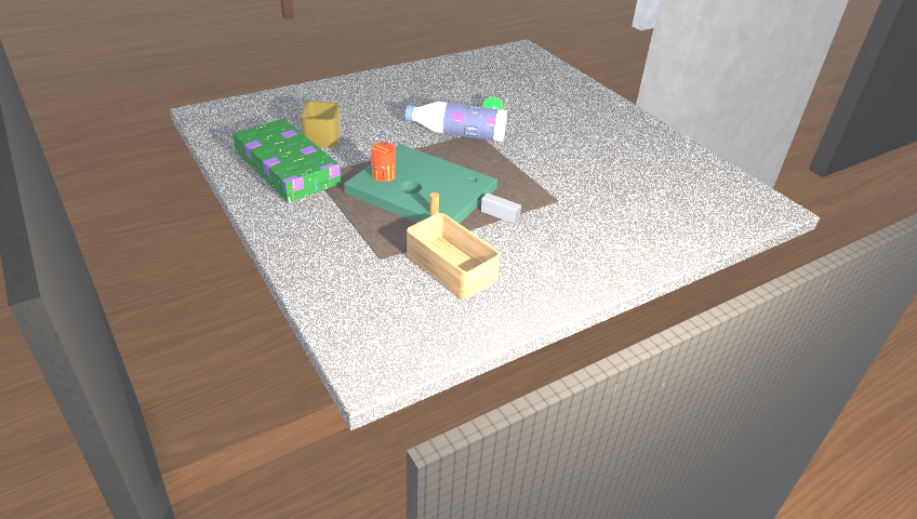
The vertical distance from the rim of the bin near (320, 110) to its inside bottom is 2 inches.
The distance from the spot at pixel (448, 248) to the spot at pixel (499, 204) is 5 inches.
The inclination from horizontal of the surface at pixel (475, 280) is 90°.
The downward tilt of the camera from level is 39°.
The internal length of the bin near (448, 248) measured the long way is 5 inches.
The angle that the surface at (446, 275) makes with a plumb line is 0°.
